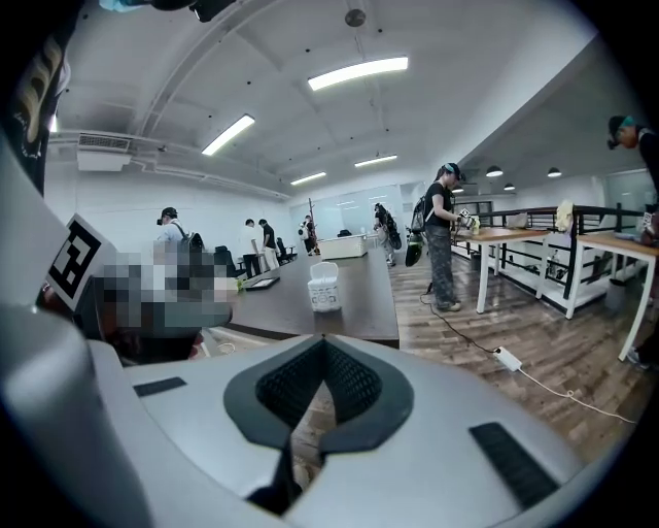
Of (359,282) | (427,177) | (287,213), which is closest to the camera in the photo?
(359,282)

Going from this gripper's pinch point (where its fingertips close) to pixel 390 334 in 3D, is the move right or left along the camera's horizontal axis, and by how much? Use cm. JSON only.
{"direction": "right", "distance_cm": 11.4}

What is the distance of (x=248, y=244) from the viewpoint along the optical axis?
350.6 centimetres

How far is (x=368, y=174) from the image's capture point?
4884mm

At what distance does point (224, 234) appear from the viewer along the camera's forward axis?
3668mm

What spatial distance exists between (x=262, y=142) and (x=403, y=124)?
380.6 centimetres

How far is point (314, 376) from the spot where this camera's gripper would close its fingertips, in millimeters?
30

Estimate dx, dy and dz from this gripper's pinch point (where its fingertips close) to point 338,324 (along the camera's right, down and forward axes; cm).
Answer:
(2.7, 7.9, 20.0)

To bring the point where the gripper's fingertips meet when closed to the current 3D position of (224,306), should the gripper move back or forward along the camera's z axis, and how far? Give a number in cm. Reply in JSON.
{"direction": "forward", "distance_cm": 3.1}

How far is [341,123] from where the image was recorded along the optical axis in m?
3.156

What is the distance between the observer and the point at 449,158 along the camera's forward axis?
8.639 ft

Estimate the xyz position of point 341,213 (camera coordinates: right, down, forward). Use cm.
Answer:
(46.2, -165.4, 540.8)

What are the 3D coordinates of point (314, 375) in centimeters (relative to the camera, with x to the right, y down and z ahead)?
(-0.9, 7.8, 9.1)

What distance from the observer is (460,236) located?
4.762ft

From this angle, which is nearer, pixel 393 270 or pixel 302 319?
pixel 302 319

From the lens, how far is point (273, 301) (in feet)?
1.592

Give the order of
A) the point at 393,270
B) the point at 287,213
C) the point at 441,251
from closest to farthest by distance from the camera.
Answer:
the point at 441,251 < the point at 393,270 < the point at 287,213

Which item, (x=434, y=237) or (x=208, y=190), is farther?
(x=208, y=190)

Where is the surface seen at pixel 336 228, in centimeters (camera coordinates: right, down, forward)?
(28.1, -115.1, 552.6)

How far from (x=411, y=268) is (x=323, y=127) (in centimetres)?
401.8

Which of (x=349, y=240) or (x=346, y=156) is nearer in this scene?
(x=349, y=240)

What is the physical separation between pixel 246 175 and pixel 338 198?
10.286ft

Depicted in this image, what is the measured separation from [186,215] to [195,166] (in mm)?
1158

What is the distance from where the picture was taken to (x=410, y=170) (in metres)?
4.399

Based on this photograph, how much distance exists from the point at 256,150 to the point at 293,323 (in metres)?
4.967

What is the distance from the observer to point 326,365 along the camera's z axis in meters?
0.099

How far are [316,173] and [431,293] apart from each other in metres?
4.419
